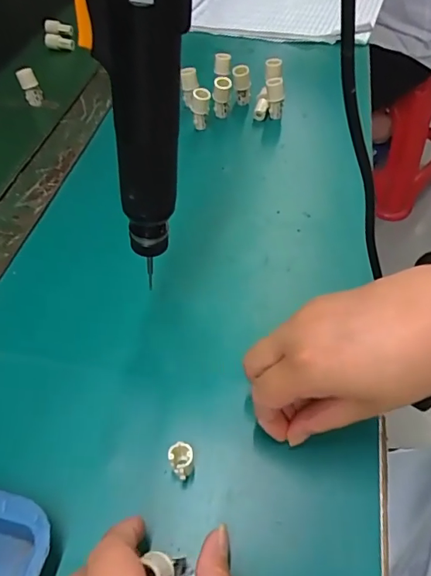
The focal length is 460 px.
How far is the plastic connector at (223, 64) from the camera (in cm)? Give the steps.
Opposite edges: (222, 52), (222, 76)
Real size ~ 2.8 cm
Size in the image = 76 - 52 = 24 px
Distance from the camera = focal length * real size / size in the image = 460 * 2.8 / 24 = 53.7 cm
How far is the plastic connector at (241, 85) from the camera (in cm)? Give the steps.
Opposite edges: (240, 64), (244, 105)
Real size ~ 4.7 cm
Size in the image = sqrt((244 - 240)**2 + (105 - 64)**2) = 41 px
Distance from the camera = focal length * real size / size in the image = 460 * 4.7 / 41 = 52.7 cm
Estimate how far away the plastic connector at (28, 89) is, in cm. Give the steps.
Opposite edges: (22, 68), (39, 107)
Real size ~ 5.3 cm
Size in the image = sqrt((39 - 22)**2 + (107 - 68)**2) = 43 px
Distance from the camera = focal length * real size / size in the image = 460 * 5.3 / 43 = 56.7 cm
